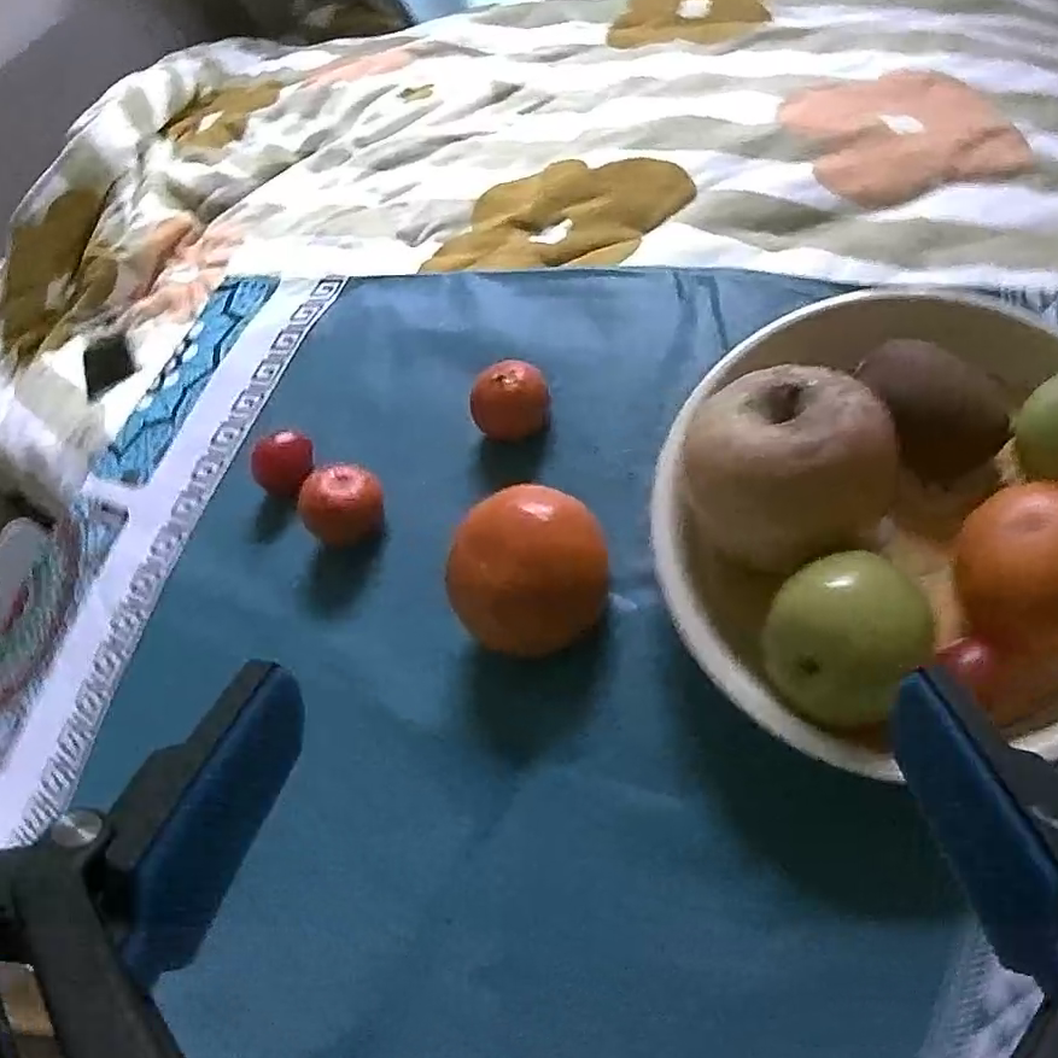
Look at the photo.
What would you say the width of the orange seen at (531, 554) is in centimetres? -> around 5.7 centimeters
what's the real distance the green fruit seen at (846, 630) to the kiwi seen at (947, 407)
[centimetres] -> around 10.4 centimeters
Which is nearer to the camera, would you say: the kiwi seen at (947, 407) or the green fruit seen at (846, 630)? -> the green fruit
